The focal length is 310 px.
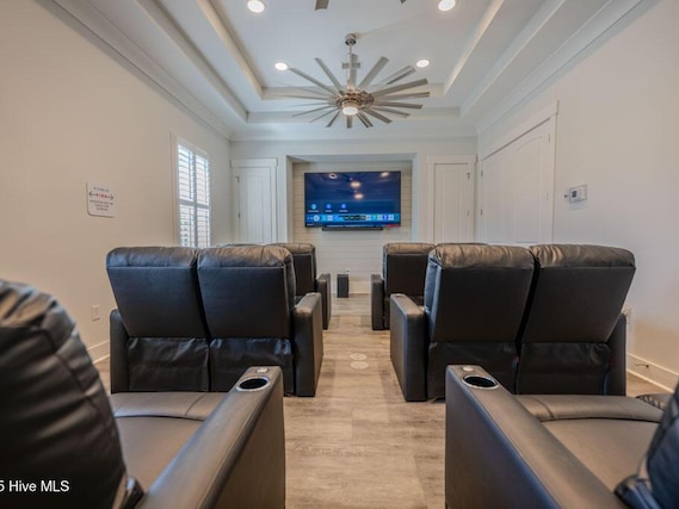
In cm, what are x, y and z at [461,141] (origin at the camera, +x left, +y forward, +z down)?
(-226, 576, -211)

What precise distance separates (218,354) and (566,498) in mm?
1772

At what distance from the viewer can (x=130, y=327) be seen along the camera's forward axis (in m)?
1.82

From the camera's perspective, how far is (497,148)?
488cm

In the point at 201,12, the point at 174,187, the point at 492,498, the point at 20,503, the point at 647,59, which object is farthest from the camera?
the point at 174,187

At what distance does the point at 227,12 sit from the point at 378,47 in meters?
1.72

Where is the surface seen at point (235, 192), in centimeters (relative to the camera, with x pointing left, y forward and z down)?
(202, 601, -120)

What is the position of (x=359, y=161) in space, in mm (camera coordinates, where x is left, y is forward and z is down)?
(-421, 6476, -1945)

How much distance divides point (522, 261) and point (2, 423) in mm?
1805

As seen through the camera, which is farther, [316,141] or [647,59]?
[316,141]

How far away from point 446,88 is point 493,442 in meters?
4.99

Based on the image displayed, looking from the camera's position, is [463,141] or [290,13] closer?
[290,13]

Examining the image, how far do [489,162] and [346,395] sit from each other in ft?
15.3

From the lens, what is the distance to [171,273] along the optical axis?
5.57ft

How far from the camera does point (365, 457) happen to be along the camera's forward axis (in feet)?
5.04

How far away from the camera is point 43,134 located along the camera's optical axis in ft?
7.51

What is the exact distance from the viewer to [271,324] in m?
1.86

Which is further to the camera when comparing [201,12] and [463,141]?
[463,141]

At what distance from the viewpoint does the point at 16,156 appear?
2.10 metres

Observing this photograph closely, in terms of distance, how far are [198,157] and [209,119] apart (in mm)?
699

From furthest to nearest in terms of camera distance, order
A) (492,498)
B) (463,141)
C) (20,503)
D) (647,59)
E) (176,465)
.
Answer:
(463,141), (647,59), (492,498), (176,465), (20,503)

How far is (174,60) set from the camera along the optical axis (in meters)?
3.40

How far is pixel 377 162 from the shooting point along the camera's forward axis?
21.5 ft
